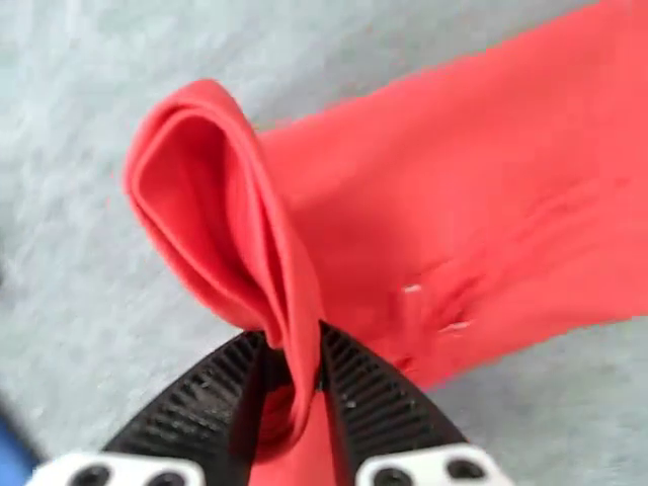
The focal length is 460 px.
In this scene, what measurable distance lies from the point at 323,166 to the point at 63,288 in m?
0.15

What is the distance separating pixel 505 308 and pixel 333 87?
0.12m

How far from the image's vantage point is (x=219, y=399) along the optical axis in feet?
0.31

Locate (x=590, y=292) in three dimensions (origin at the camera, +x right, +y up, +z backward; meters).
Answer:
(0.116, -0.023, -0.194)

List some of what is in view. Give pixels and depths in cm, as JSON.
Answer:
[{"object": "red shirt", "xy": [466, 203], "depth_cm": 19.1}]

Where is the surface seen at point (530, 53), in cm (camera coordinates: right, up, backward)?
(8.4, 7.2, -18.0)

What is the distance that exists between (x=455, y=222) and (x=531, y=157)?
0.129 ft

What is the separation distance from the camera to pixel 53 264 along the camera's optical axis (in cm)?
22.8

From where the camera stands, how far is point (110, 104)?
0.21m

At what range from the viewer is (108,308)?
0.765 feet

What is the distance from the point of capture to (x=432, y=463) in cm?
7.2

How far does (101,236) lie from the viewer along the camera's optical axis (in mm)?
224

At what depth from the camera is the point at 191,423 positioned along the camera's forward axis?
8.7 cm

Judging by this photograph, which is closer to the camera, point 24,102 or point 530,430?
point 24,102

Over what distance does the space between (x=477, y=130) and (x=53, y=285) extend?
0.691ft

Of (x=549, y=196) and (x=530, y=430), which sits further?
(x=530, y=430)

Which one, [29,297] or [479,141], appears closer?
[479,141]

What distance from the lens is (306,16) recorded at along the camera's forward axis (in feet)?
0.66
